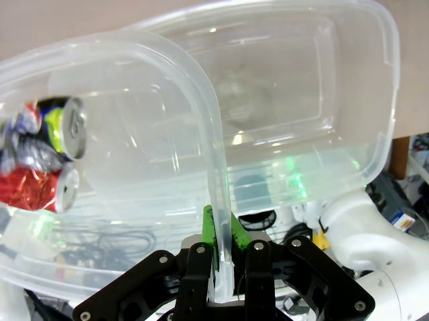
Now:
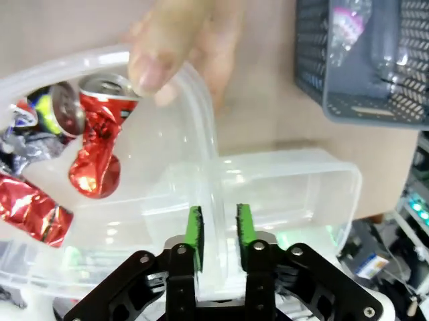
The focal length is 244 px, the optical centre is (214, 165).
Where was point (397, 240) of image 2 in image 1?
[421, 199]
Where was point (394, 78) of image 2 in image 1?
out of view
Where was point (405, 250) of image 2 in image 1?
[428, 210]
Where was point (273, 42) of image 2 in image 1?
out of view
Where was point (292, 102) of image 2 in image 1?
out of view
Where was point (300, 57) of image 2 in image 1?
out of view
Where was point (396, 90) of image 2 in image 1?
out of view
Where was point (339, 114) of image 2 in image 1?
out of view
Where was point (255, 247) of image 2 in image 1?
on the gripper
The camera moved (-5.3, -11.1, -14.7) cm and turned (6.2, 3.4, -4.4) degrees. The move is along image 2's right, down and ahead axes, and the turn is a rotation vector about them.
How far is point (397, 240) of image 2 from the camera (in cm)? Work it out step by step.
Match in image 1: (421, 199)
Lens distortion: too large to triangulate
Depth by eye: about 185.8 cm
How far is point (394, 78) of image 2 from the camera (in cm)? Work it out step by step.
Match in image 1: out of view, so can't triangulate
Depth by eye: about 32.9 cm
